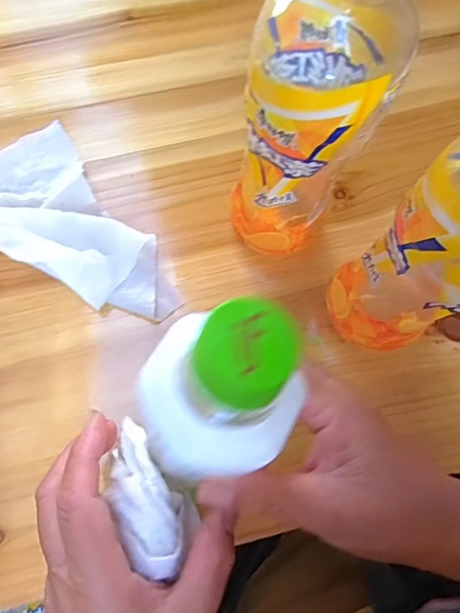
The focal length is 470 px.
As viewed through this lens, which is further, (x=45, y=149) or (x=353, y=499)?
(x=45, y=149)

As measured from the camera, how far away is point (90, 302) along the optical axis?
1.046 feet

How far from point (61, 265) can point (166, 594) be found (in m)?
0.199

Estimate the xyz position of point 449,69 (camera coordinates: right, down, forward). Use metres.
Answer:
(0.187, -0.203, 0.414)

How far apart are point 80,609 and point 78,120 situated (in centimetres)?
33.3

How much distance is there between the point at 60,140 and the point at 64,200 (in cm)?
6.4

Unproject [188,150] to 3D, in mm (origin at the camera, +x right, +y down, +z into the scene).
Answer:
(-33, -122, 367)

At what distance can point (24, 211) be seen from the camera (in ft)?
1.018

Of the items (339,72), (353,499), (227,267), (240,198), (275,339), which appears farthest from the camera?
(227,267)

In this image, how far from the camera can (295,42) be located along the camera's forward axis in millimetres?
233

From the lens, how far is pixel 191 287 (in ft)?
1.134

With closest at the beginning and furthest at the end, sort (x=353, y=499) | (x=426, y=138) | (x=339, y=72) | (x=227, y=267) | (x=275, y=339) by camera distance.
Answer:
(x=275, y=339) < (x=353, y=499) < (x=339, y=72) < (x=227, y=267) < (x=426, y=138)

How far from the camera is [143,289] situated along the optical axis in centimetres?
32.6

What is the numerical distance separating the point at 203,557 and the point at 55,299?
0.667ft

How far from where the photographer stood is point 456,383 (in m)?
0.336

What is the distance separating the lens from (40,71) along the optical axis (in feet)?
1.257

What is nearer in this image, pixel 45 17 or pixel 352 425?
pixel 352 425

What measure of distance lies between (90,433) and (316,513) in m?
0.106

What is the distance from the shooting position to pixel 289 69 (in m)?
0.250

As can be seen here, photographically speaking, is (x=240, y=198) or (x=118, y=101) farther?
(x=118, y=101)

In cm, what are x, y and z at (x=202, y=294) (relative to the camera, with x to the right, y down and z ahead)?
(-2.1, -0.9, 34.7)

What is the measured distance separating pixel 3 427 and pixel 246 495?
0.179 m

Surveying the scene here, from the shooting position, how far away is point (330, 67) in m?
0.250
